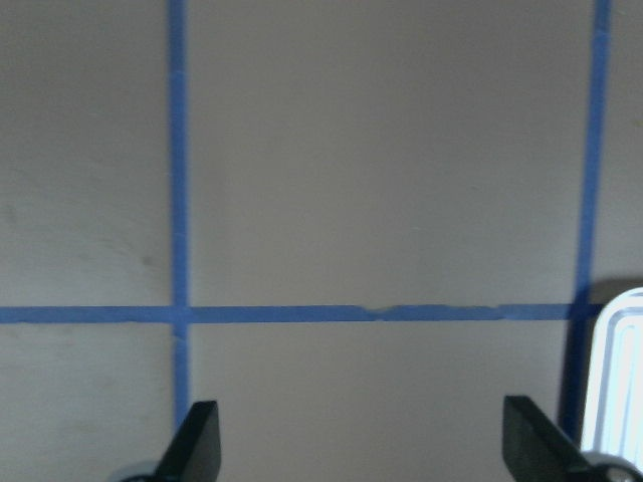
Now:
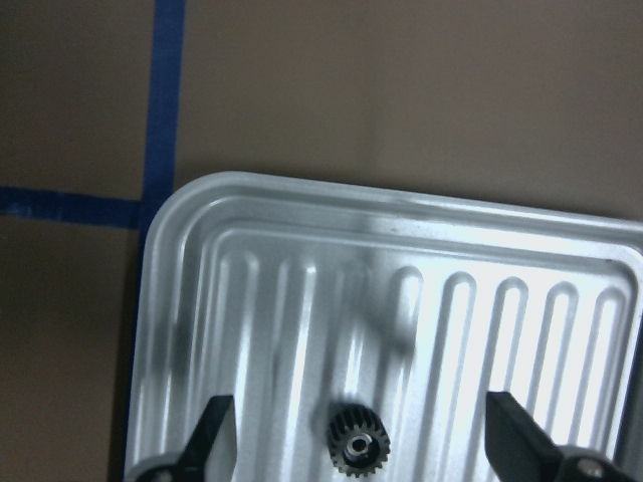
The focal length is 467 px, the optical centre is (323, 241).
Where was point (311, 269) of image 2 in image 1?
out of view
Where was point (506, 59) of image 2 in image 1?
out of view
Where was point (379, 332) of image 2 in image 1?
out of view
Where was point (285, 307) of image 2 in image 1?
out of view
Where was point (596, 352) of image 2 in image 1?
out of view
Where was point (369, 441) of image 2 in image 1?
out of view
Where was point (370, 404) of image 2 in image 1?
out of view
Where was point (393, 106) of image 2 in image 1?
out of view
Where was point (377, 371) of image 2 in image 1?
out of view
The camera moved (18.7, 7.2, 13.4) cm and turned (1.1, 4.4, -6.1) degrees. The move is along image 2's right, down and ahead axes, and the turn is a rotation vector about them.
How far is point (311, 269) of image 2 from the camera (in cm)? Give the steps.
Same point in image 1: out of view, so can't triangulate
Depth by eye ≈ 16.7 cm
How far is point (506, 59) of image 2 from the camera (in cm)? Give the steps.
Same point in image 1: out of view, so can't triangulate
Depth by eye ≈ 16.8 cm
